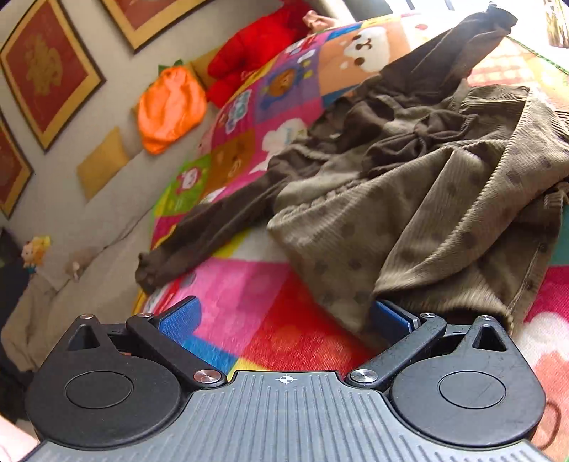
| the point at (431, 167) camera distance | 6.5 in |
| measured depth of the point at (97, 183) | 50.2 in |
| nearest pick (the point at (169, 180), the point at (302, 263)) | the point at (302, 263) |
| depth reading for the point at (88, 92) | 41.9 in |
